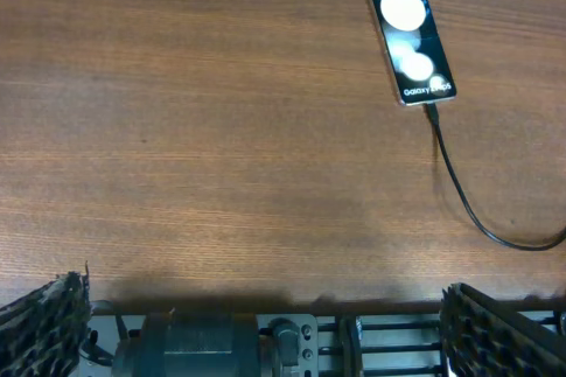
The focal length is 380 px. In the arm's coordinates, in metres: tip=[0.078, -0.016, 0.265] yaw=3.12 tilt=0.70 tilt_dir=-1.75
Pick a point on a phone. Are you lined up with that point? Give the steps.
Phone: at (410, 40)
Going straight down, the gripper lands at: (232, 268)
Gap right in the picture ≈ 0.197 m
Gap up in the picture ≈ 0.259 m
Picture right, in the arm's axes = (cos(yaw), sin(yaw)) = (cos(3.12), sin(3.12)) = (-1.000, 0.022)
Picture up, in the arm's axes = (-sin(yaw), cos(yaw)) = (-0.022, -1.000)
Move = gap right × picture right + gap up × picture up = 0.197 × (-1.000, 0.022) + 0.259 × (-0.022, -1.000) = (-0.203, -0.255) m
New position = tip + move = (0.078, -0.016) + (-0.203, -0.255) = (-0.125, -0.271) m
Length of the move = √((-0.203)² + (-0.255)²) = 0.326 m
Lined up (within 0.02 m)? 0.326 ≥ 0.02, so no
